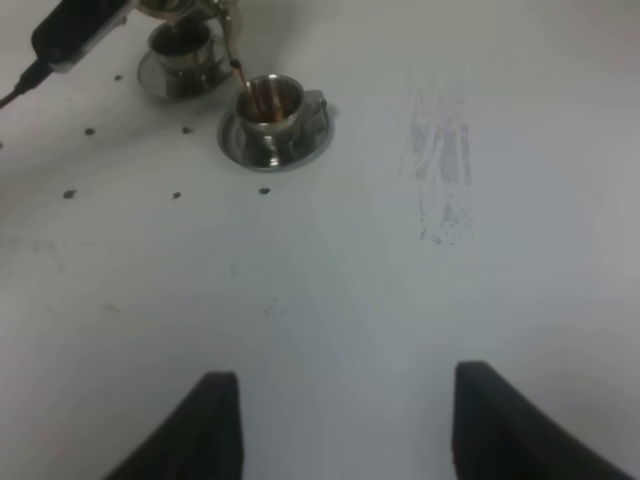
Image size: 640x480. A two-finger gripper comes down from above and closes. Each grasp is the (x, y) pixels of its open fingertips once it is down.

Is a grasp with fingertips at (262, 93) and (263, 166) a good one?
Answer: Yes

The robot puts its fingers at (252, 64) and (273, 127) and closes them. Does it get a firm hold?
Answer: No

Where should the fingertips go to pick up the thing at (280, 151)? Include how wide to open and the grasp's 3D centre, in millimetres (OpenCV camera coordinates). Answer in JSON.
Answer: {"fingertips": [[225, 145], [328, 133]], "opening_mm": 83, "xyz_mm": [-33, -83, 482]}

